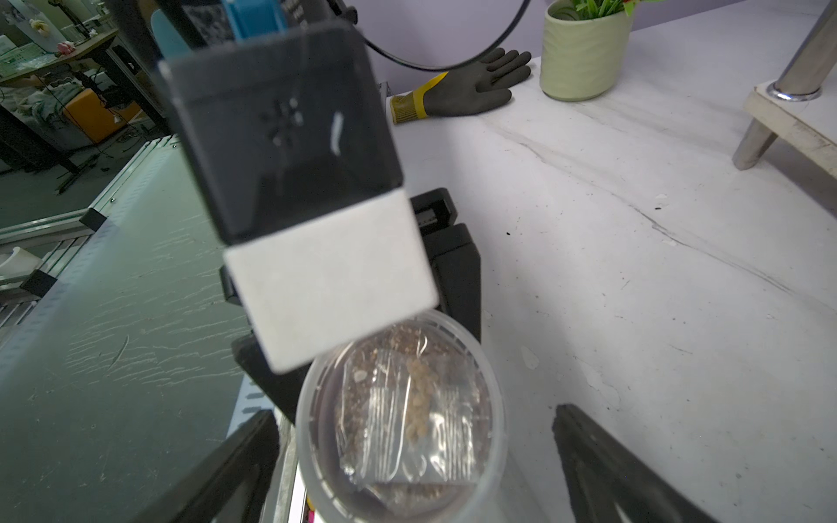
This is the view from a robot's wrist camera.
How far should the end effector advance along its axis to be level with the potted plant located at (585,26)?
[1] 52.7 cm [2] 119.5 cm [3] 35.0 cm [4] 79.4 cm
[3]
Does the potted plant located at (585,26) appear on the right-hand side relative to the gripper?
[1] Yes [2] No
[1]
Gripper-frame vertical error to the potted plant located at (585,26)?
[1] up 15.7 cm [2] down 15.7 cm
[1]
